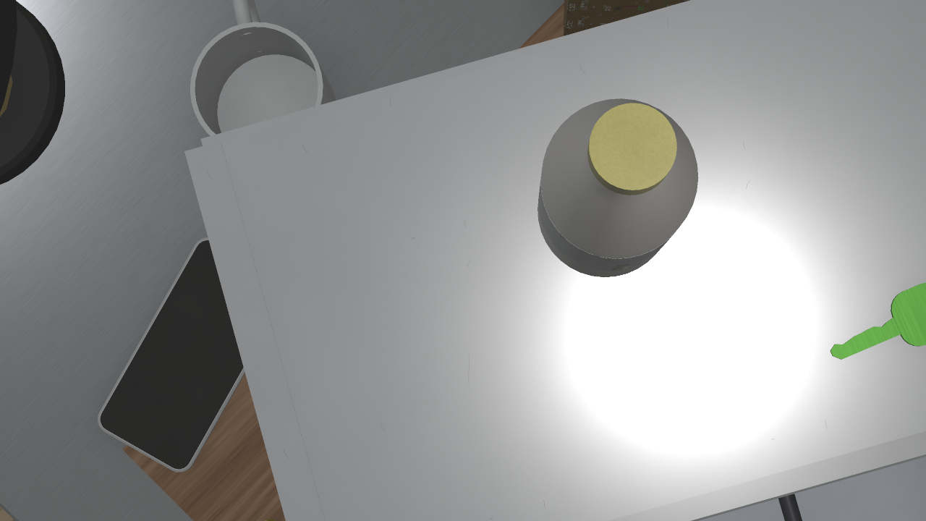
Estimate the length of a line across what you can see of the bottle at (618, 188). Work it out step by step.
Actual span ~ 5.9 cm
Endpoints: (540, 179), (695, 197)
Apparent span = sqrt((695 - 540)**2 + (197 - 179)**2) = 156 px
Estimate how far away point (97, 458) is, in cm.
146.1
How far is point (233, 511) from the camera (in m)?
1.456
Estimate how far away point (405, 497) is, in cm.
98.4
